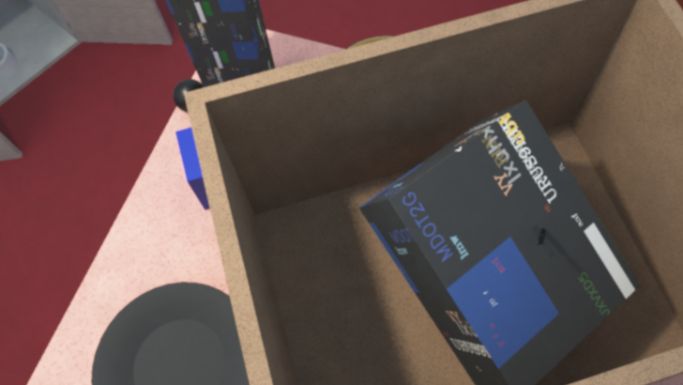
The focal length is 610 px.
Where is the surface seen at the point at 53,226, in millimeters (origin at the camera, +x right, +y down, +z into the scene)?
(-678, 81, 1436)

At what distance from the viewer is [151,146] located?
1517 millimetres

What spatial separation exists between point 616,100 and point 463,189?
0.218 m

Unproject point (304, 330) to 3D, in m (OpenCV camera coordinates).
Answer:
(-0.037, 0.137, 0.606)

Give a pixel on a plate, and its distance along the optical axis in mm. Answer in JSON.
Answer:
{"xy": [171, 363], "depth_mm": 598}

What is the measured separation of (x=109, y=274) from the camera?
64.5 cm

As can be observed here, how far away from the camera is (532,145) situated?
19.99 inches

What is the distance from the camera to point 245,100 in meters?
0.480

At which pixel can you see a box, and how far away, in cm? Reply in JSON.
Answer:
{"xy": [219, 18], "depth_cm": 57.1}

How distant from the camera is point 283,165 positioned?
58.8 centimetres

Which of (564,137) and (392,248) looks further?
(564,137)

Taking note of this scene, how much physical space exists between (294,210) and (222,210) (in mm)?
238

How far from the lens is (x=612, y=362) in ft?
1.895

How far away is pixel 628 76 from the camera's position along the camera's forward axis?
558 millimetres

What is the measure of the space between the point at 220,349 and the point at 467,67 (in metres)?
0.359

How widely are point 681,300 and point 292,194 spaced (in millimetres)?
398

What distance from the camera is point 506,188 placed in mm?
495

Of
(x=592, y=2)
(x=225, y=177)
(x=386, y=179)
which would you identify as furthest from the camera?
(x=386, y=179)
